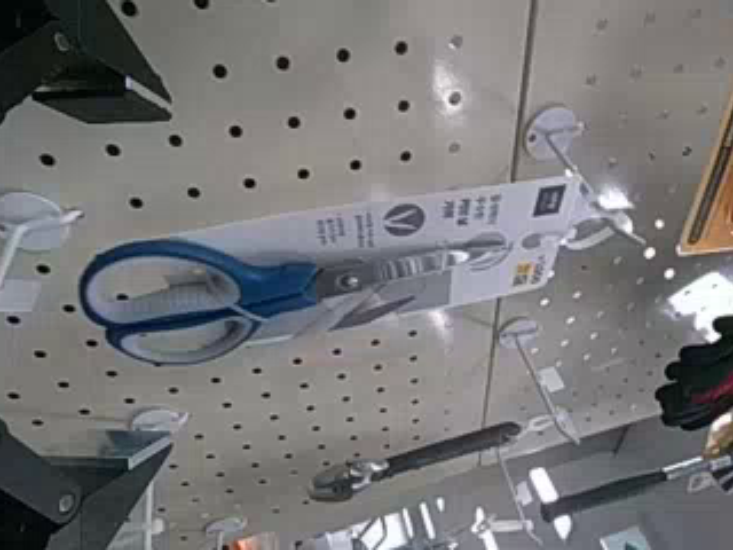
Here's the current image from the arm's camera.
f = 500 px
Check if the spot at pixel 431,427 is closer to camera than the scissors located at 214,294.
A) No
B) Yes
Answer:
A)
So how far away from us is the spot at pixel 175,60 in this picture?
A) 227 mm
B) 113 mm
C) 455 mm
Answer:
A)
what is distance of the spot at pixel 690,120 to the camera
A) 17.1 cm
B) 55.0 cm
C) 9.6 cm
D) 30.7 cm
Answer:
D)
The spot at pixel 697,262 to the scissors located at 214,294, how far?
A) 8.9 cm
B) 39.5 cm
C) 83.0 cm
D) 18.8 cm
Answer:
B)
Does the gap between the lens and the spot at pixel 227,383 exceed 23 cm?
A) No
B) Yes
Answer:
B)
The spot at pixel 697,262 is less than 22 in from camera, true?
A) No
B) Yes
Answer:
B)
